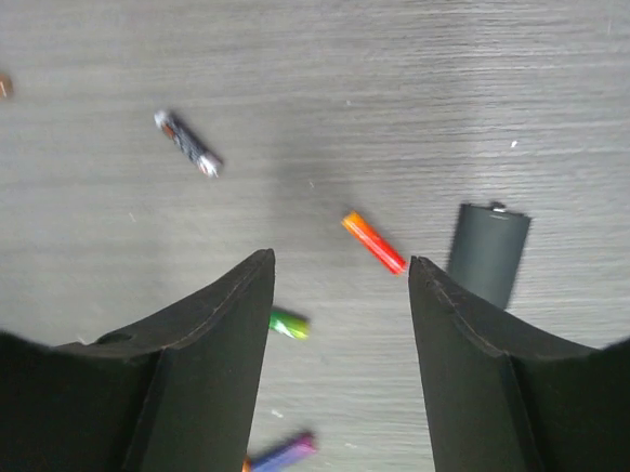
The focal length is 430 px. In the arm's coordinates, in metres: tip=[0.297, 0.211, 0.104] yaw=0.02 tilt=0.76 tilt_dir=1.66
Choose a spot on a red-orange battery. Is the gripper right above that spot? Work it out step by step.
Red-orange battery: at (354, 223)
Going straight down, the gripper lands at: (353, 226)
Gap right in the image ≈ 0.000 m
Gap up in the image ≈ 0.001 m
Image right, in the arm's axes = (cos(yaw), sin(yaw)) = (cos(0.02), sin(0.02)) = (1.000, 0.020)
Image up, in the arm's axes = (-sin(yaw), cos(yaw)) = (-0.020, 1.000)
Move = gap right * image right + gap up * image up = 0.000 * (1.000, 0.020) + 0.001 * (-0.020, 1.000) = (0.000, 0.001) m
New position = tip + move = (0.297, 0.211) + (0.000, 0.001) = (0.297, 0.212) m
Length of the move = sqrt(0.000^2 + 0.001^2) = 0.001 m
Lined up (within 0.02 m)? 0.001 < 0.02, so yes
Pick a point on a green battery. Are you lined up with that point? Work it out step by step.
Green battery: at (294, 326)
Going straight down, the gripper lands at: (353, 226)
Gap right in the image ≈ -0.033 m
Gap up in the image ≈ -0.057 m
Image right, in the arm's axes = (cos(yaw), sin(yaw)) = (cos(0.02), sin(0.02)) = (1.000, 0.020)
Image up, in the arm's axes = (-sin(yaw), cos(yaw)) = (-0.020, 1.000)
Move = gap right * image right + gap up * image up = -0.033 * (1.000, 0.020) + (-0.057) * (-0.020, 1.000) = (-0.032, -0.058) m
New position = tip + move = (0.297, 0.211) + (-0.032, -0.058) = (0.265, 0.153) m
Length of the move = sqrt((-0.032)^2 + (-0.058)^2) = 0.066 m
Lined up (within 0.02 m)? 0.066 >= 0.02, so no
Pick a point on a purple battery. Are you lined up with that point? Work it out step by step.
Purple battery: at (301, 447)
Going straight down, the gripper lands at: (353, 226)
Gap right in the image ≈ -0.031 m
Gap up in the image ≈ -0.134 m
Image right, in the arm's axes = (cos(yaw), sin(yaw)) = (cos(0.02), sin(0.02)) = (1.000, 0.020)
Image up, in the arm's axes = (-sin(yaw), cos(yaw)) = (-0.020, 1.000)
Move = gap right * image right + gap up * image up = -0.031 * (1.000, 0.020) + (-0.134) * (-0.020, 1.000) = (-0.028, -0.135) m
New position = tip + move = (0.297, 0.211) + (-0.028, -0.135) = (0.269, 0.076) m
Length of the move = sqrt((-0.028)^2 + (-0.135)^2) = 0.138 m
Lined up (within 0.02 m)? 0.138 >= 0.02, so no
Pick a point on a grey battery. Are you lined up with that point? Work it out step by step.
Grey battery: at (167, 120)
Going straight down, the gripper lands at: (353, 226)
Gap right in the image ≈ -0.100 m
Gap up in the image ≈ 0.056 m
Image right, in the arm's axes = (cos(yaw), sin(yaw)) = (cos(0.02), sin(0.02)) = (1.000, 0.020)
Image up, in the arm's axes = (-sin(yaw), cos(yaw)) = (-0.020, 1.000)
Move = gap right * image right + gap up * image up = -0.100 * (1.000, 0.020) + 0.056 * (-0.020, 1.000) = (-0.101, 0.054) m
New position = tip + move = (0.297, 0.211) + (-0.101, 0.054) = (0.196, 0.265) m
Length of the move = sqrt((-0.101)^2 + 0.054^2) = 0.115 m
Lined up (within 0.02 m)? 0.115 >= 0.02, so no
